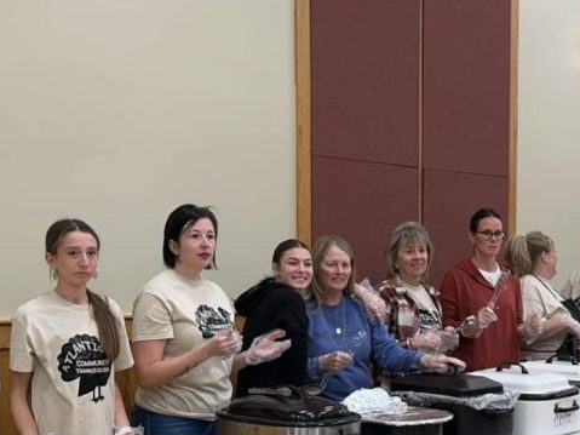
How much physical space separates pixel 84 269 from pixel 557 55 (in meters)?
3.98

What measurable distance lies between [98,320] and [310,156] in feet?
5.99

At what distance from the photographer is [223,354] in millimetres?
2927

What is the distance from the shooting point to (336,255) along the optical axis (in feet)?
11.6

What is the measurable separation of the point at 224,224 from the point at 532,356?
157cm

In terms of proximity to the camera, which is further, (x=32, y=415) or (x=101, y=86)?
(x=101, y=86)

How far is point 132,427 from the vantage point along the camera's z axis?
3.16 metres

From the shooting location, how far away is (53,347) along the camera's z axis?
2794mm

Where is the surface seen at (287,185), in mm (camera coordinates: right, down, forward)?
(-7, -136, 4430)

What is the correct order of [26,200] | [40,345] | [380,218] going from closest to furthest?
[40,345], [26,200], [380,218]

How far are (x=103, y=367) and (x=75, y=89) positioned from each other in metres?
1.26

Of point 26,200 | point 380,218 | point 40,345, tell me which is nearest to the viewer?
point 40,345

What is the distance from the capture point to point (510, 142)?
5.58 m

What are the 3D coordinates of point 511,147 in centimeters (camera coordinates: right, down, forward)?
(125, -40, 559)

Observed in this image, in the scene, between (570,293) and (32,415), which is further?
(570,293)

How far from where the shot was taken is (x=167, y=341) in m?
3.06

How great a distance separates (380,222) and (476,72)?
3.75 feet

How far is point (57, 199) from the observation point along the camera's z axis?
3.66 meters

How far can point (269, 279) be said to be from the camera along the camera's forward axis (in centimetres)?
350

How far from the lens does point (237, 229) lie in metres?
4.23

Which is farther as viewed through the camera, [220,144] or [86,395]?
[220,144]

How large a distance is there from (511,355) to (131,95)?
1946mm

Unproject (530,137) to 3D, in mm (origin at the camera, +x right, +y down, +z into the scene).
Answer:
(1407, -468, 5786)
